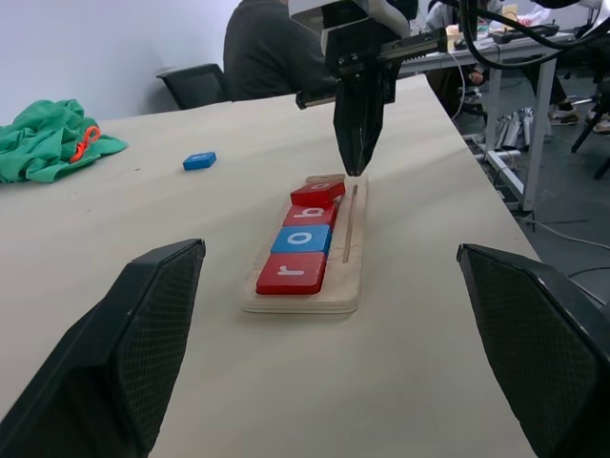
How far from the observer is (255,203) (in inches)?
11.52

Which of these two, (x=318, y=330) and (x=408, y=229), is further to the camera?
(x=408, y=229)

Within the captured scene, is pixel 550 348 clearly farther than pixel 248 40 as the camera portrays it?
No

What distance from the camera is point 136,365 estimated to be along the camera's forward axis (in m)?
0.06

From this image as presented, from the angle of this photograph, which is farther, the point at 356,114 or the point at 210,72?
the point at 210,72

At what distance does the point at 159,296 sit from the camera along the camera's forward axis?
71mm

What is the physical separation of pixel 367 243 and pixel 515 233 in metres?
0.09

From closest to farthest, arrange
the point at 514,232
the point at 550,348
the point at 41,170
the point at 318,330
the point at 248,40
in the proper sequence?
the point at 550,348 < the point at 318,330 < the point at 514,232 < the point at 41,170 < the point at 248,40

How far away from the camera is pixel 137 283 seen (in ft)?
0.23

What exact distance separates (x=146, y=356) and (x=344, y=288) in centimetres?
12.1

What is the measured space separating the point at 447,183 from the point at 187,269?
232mm

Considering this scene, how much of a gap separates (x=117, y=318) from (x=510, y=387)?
78 mm

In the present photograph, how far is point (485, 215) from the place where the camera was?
0.767 feet

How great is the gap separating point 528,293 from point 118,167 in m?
0.49

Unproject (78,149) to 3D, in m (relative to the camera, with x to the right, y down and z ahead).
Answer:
(-0.308, -0.110, 0.495)

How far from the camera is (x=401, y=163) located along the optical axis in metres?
0.32

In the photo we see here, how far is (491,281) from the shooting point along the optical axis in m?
0.09

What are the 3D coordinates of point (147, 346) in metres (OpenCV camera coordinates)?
(-0.028, 0.021, 0.066)

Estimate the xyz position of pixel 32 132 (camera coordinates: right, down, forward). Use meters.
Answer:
(-0.370, -0.133, 0.492)

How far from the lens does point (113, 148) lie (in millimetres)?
525

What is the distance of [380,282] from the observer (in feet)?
0.62

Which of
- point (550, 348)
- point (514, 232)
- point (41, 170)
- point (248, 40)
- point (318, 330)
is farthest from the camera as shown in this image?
point (248, 40)

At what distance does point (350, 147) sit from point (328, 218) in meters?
0.06
